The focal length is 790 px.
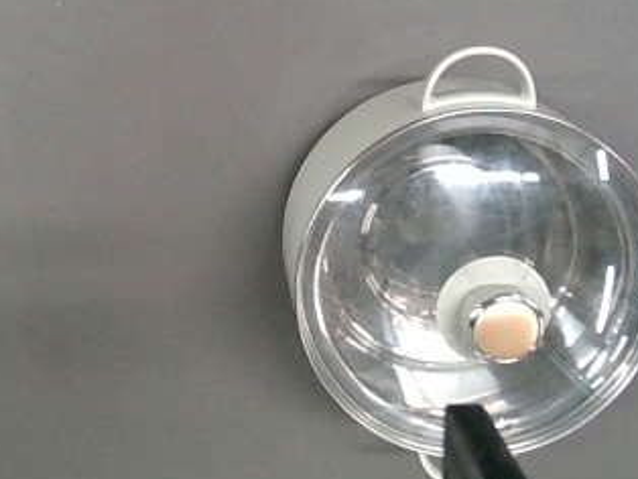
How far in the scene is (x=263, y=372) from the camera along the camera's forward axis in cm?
67.8

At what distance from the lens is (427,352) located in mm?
618

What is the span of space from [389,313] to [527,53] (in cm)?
22.7

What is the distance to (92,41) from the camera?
576 millimetres

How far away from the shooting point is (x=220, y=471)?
2.315ft

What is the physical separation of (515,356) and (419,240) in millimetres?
171

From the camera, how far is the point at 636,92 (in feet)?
2.061

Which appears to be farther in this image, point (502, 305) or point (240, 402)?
point (240, 402)

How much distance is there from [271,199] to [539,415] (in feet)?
0.816

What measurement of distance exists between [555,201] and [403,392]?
0.179 metres

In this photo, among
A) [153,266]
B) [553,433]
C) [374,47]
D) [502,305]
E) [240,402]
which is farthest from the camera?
[240,402]

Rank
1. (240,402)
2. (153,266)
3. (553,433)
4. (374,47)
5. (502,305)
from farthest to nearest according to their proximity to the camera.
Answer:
(240,402) > (153,266) > (374,47) > (553,433) > (502,305)

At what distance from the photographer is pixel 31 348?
0.652 metres

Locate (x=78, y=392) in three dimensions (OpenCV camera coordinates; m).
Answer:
(-0.205, 0.130, 0.669)

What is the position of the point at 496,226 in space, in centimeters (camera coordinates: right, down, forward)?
(13.5, -1.1, 62.1)

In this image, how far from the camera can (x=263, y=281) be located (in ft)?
2.138

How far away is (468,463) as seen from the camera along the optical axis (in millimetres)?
137

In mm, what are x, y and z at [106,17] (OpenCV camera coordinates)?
(-161, -168, 571)

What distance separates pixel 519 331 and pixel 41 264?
377 mm

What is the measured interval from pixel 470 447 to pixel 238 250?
0.512 m

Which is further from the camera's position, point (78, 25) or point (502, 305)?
point (78, 25)

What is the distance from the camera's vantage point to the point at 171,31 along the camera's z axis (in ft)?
1.901

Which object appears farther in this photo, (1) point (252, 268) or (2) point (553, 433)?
(1) point (252, 268)
